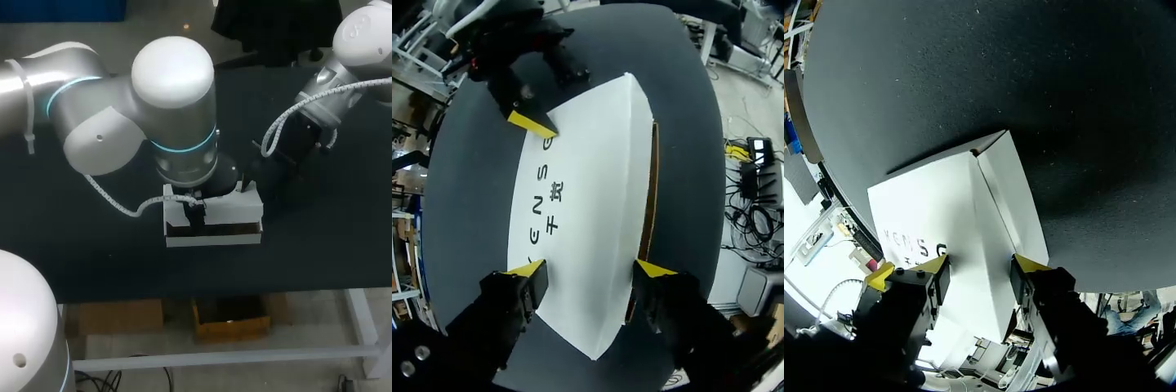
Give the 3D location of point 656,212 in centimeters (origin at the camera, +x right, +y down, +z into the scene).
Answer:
(7.4, 1.8, 17.3)

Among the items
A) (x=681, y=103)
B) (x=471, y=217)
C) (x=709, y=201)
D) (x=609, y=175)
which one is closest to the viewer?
(x=609, y=175)

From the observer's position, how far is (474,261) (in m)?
0.249

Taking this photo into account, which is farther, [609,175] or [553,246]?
[553,246]

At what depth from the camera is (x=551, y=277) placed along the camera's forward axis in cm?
11.6

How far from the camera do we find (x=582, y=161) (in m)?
0.112

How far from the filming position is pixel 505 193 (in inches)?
9.37

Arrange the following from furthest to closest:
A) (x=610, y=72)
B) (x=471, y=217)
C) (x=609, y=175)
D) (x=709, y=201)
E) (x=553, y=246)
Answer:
1. (x=471, y=217)
2. (x=610, y=72)
3. (x=709, y=201)
4. (x=553, y=246)
5. (x=609, y=175)

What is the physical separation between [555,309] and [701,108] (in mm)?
276

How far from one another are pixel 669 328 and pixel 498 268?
0.847ft

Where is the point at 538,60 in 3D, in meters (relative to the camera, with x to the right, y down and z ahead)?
(-0.106, -0.287, 0.269)

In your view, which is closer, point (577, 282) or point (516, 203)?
point (577, 282)

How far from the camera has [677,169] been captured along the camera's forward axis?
17.2cm

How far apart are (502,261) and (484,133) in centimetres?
23.9

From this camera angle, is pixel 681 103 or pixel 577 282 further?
pixel 681 103

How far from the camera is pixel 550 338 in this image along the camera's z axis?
7.45 inches

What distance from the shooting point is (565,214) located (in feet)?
0.381

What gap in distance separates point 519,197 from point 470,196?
0.602 feet

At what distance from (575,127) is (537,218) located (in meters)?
0.079

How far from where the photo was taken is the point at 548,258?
122 mm

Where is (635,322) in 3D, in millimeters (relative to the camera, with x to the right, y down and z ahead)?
(57, 152, 161)

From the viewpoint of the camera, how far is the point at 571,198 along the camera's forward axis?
0.375ft

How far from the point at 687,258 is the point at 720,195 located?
3.19 inches
